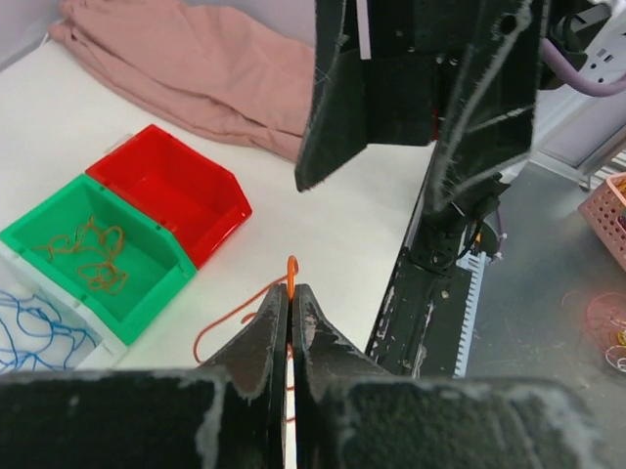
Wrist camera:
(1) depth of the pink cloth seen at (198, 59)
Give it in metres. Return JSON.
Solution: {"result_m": 0.753}
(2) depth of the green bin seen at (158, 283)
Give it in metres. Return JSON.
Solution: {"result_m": 0.488}
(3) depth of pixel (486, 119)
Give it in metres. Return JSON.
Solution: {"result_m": 0.198}
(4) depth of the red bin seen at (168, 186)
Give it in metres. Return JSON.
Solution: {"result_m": 0.616}
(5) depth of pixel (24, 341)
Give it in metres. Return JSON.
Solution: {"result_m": 0.457}
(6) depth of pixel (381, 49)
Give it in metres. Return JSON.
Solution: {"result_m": 0.245}
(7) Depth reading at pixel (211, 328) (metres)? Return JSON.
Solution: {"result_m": 0.520}
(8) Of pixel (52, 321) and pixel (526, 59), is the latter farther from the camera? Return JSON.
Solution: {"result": false}
